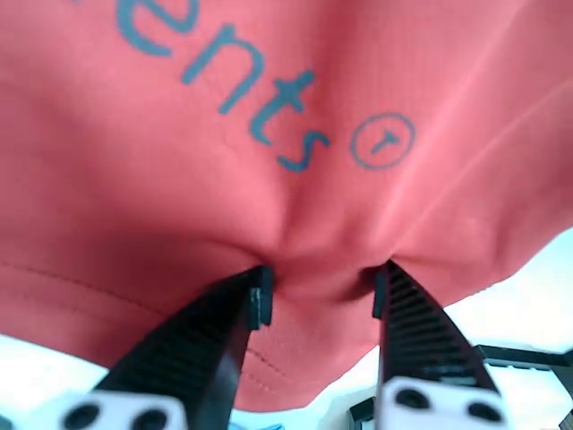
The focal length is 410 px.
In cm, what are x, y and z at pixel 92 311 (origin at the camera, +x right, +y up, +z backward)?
(-5.1, -2.8, -11.3)

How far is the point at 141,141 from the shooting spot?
3.48 inches

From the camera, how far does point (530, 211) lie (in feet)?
0.399

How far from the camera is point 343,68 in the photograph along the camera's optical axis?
8.5 cm

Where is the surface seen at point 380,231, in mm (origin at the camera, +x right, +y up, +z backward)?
(29, -6, -114)

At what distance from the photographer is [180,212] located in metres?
0.101

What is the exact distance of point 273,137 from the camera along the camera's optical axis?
96mm

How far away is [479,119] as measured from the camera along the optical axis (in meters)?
0.104

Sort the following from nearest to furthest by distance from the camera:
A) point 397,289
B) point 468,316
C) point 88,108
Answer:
point 88,108
point 397,289
point 468,316

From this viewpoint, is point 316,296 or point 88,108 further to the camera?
point 316,296

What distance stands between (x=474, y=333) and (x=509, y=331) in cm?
1.8

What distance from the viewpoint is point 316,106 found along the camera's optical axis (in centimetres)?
9.1

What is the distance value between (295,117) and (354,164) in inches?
0.76

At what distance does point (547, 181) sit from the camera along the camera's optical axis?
0.115 m

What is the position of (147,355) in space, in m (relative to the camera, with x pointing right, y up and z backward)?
(-0.028, -0.031, -0.089)

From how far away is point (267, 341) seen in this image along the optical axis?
0.453ft

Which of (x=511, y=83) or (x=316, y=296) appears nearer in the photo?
(x=511, y=83)

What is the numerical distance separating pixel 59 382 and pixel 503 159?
0.482 ft

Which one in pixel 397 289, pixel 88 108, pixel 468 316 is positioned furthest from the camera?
pixel 468 316

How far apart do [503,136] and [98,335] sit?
124mm

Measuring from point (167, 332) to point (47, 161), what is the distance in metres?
0.046

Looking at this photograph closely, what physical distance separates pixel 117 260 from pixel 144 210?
0.063 ft

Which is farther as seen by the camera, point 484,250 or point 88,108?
point 484,250
